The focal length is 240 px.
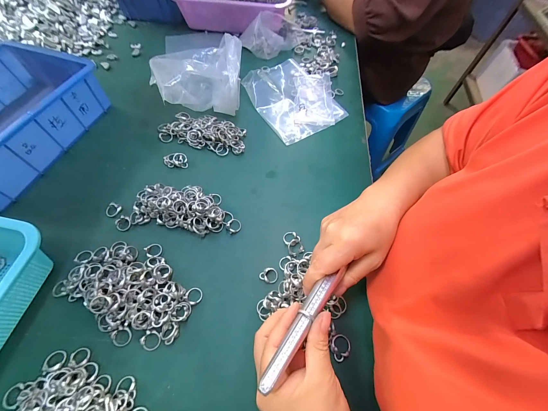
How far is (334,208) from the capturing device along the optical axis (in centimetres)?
39.0

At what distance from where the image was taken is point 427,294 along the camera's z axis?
8.15 inches

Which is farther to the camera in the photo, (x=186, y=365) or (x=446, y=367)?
(x=186, y=365)

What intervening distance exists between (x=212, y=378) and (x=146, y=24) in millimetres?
858

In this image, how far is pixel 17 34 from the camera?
536mm

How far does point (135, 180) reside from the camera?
40.6 centimetres

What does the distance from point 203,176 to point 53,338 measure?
28.3 centimetres

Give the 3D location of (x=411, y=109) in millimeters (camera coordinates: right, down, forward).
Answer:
(506, -356, 882)

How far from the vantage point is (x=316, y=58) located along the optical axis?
56.7 centimetres

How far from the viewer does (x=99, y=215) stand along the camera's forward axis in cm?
37.1

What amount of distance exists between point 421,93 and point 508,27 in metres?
0.73

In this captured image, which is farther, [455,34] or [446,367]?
[455,34]

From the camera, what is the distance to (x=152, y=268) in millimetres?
318

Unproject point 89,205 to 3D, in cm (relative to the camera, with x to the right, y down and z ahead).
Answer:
(-29.3, 0.0, 38.1)

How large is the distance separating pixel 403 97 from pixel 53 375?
1101 millimetres

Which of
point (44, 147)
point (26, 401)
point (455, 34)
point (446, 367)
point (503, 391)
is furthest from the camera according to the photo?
point (455, 34)

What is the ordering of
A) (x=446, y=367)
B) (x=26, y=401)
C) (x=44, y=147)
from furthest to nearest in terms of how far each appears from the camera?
(x=44, y=147)
(x=26, y=401)
(x=446, y=367)

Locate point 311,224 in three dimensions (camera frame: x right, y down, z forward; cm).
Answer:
(5.8, 2.9, 37.0)

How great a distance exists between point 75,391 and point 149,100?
1.635 feet

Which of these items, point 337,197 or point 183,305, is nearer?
point 183,305

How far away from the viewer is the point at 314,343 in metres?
0.21

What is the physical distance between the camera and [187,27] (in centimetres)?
66.1

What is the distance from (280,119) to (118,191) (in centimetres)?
32.4
